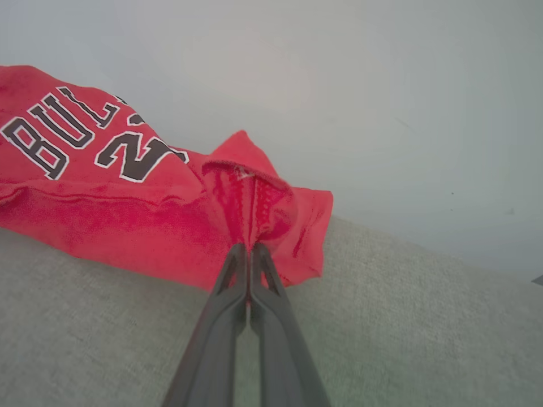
[request] Next, the distance between the spot at pixel (343, 116) and the spot at pixel (125, 64). [cm] No need to be exact.
[reply] Around 28 centimetres.
[request] Give me the range from the camera to the spot at pixel (376, 318). [cm] No need to be exact.
[reply] Around 20 centimetres.
[request] If I drew a straight line from the spot at pixel (73, 38) to the spot at pixel (173, 317), how long would it be, in cm? No need to be exact.
[reply] Around 37 centimetres.
